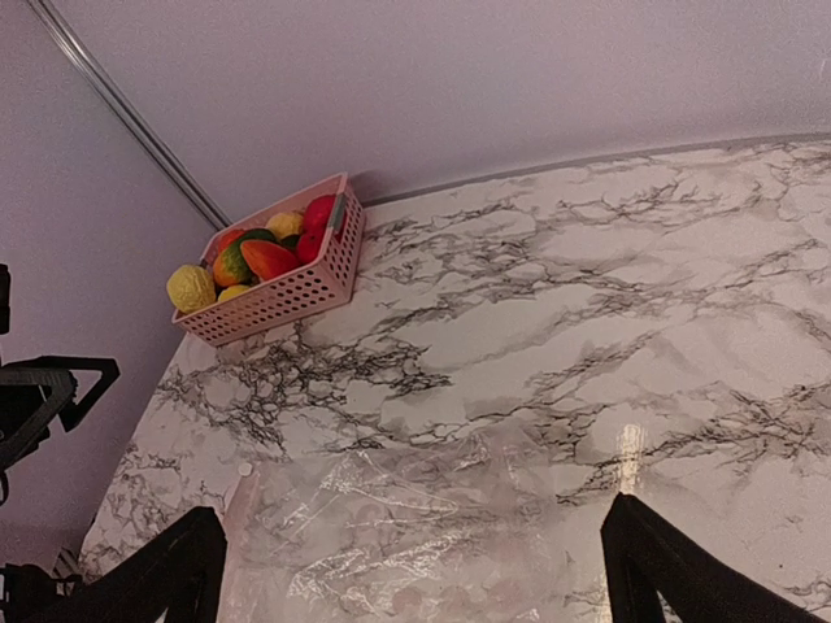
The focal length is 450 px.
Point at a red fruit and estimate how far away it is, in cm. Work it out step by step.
Location: (269, 260)
Opposite edges: (248, 265), (284, 247)
Size in the image = √((284 - 248)² + (265 - 247)²) = 40 px
Real size ≈ 5.4 cm
Depth = focal length · real size / size in the image = 450 · 5.4 / 40 = 60.8 cm
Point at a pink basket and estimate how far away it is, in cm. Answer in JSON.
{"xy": [318, 286], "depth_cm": 55.0}
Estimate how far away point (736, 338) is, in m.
0.308
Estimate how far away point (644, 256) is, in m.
0.408
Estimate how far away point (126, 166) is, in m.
0.732
